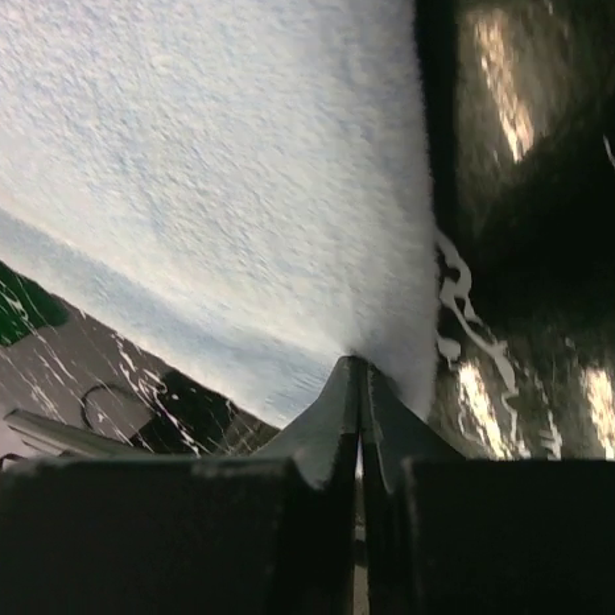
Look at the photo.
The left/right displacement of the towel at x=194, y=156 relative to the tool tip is 1.7 inches left.
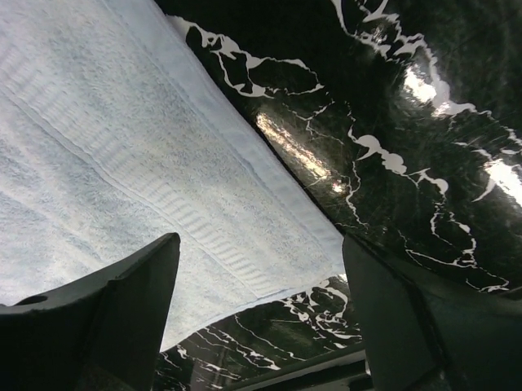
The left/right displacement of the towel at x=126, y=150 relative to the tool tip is 2.8 inches left.
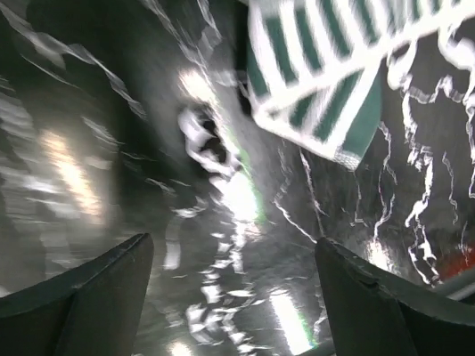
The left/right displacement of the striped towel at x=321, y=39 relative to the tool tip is 1.7 inches right.
